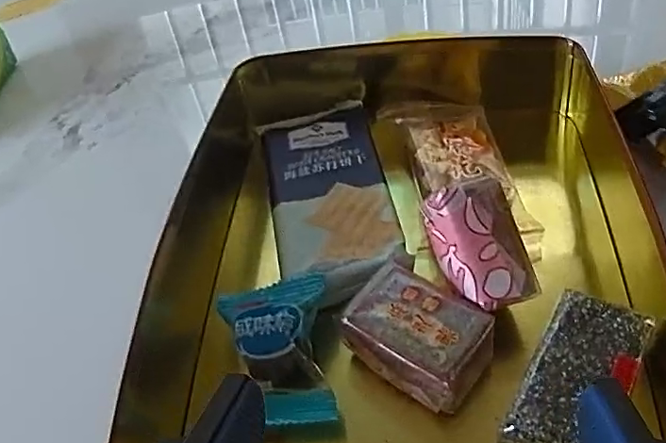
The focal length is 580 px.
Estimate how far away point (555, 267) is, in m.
0.243
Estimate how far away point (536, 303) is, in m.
0.231
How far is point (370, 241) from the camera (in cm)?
23.3
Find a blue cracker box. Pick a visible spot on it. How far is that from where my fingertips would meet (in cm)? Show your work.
Where the fingertips would meet: pixel (417, 382), depth ≈ 13.1 cm
Blue cracker box: pixel (329, 195), depth ≈ 25.1 cm
Forward = object depth - fingertip depth = 25.1 - 13.1 = 12.0 cm
Right of the fingertips ≈ -3.8 cm
Down from the fingertips ≈ -5.0 cm
Total distance = √(forward² + right² + down²) = √(12.0² + (-3.8)² + (-5.0)²) = 13.5 cm
